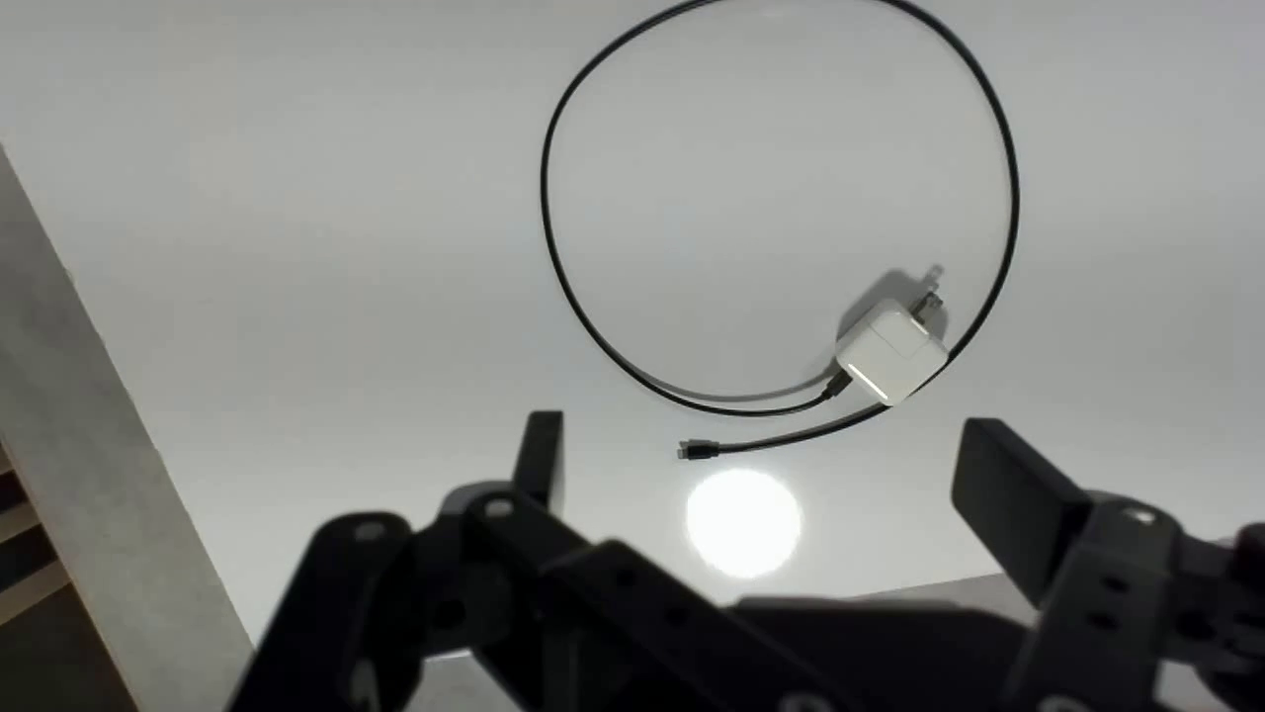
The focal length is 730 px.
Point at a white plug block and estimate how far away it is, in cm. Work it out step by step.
Position in the image: (893, 354)
Edges: (859, 322), (920, 384)
Size in pixels = sqrt((920 - 859)^2 + (384 - 322)^2) = 87 px
Real size ≈ 4.8 cm
Distance = focal length * real size / size in pixels = 730 * 4.8 / 87 = 40.3 cm
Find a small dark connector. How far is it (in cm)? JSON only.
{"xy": [696, 448], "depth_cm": 47.0}
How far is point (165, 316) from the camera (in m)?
0.545
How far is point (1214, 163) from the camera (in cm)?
36.9
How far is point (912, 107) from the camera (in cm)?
39.2
